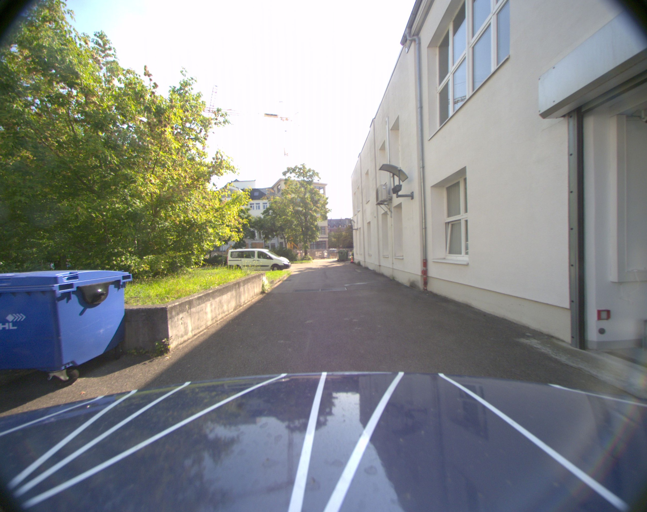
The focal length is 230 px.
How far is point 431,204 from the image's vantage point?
272 inches

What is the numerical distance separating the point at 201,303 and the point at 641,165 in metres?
6.94

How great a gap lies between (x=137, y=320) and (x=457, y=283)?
661 cm

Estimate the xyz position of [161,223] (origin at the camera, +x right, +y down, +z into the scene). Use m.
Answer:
(-5.23, -1.11, 7.26)

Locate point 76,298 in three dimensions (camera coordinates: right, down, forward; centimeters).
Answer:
(-293, 47, 268)

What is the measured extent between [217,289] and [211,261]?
92.2ft

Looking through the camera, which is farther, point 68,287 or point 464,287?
point 464,287

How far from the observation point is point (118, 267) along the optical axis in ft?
20.5

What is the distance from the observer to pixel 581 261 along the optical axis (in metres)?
2.98

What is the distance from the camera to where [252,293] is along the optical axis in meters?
7.69

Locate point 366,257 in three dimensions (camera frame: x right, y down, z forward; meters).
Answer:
(3.13, -0.07, 16.93)

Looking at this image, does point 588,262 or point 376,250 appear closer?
point 588,262

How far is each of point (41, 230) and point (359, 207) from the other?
17789 millimetres

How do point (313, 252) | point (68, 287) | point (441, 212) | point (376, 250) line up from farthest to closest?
point (313, 252) → point (376, 250) → point (441, 212) → point (68, 287)

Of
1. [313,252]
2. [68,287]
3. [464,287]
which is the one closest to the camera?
[68,287]

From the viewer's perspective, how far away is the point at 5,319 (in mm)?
2350

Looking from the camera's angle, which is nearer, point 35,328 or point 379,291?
point 35,328

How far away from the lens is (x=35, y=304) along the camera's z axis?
7.61ft

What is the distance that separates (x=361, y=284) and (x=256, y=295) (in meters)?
5.21

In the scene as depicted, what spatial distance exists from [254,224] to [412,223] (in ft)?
93.2

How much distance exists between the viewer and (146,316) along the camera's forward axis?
3670mm

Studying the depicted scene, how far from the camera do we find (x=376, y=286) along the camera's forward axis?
10128 millimetres

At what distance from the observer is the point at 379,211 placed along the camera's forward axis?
12.6 m
